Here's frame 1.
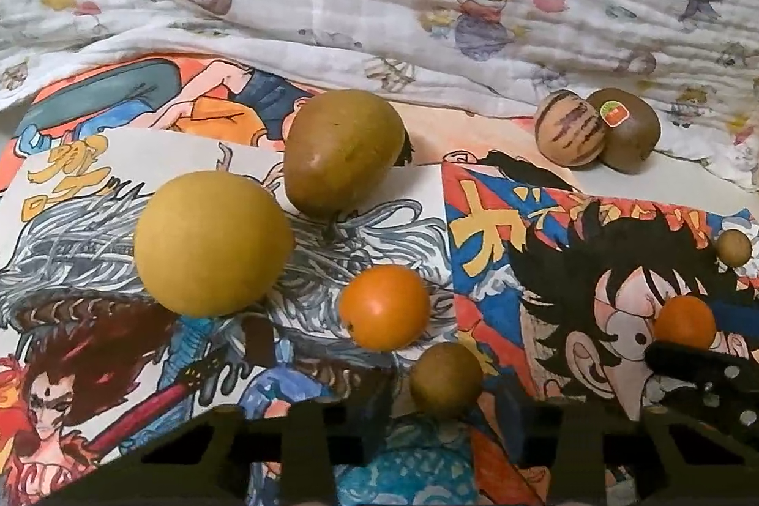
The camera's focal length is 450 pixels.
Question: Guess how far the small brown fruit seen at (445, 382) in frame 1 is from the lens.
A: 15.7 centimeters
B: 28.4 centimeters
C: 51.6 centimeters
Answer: A

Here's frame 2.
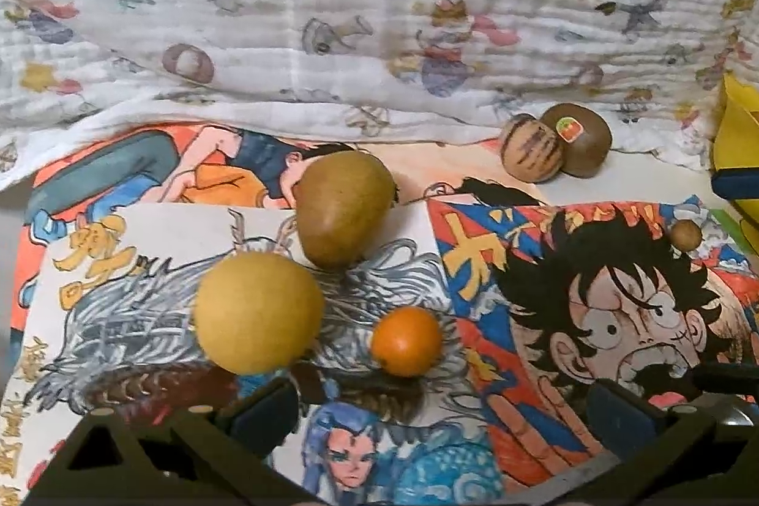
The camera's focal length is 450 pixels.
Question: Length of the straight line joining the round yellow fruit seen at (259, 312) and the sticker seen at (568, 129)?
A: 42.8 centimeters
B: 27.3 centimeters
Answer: B

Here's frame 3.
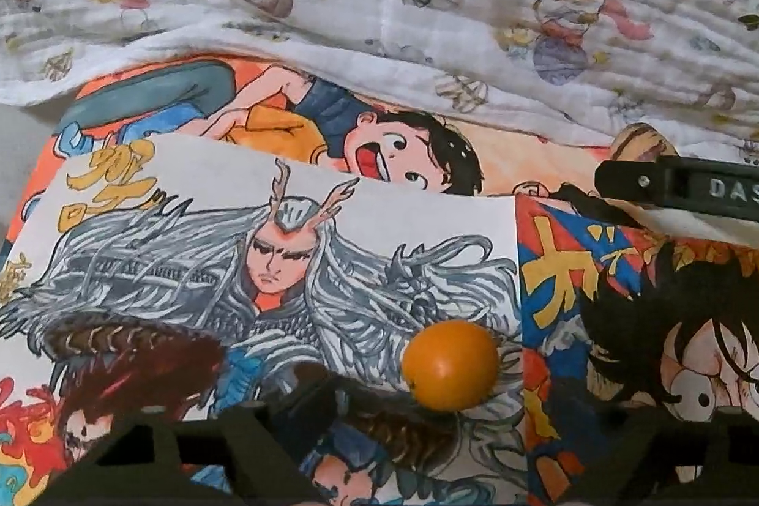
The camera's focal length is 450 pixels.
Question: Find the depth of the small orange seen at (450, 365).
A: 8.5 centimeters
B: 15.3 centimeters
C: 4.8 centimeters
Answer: B

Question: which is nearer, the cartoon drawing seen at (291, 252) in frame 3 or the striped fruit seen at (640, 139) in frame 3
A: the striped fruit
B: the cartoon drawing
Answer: B

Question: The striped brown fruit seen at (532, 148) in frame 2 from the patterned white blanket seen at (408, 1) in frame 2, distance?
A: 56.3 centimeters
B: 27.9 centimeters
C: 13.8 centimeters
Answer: C

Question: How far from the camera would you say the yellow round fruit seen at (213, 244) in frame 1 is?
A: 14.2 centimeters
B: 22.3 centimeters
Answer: A

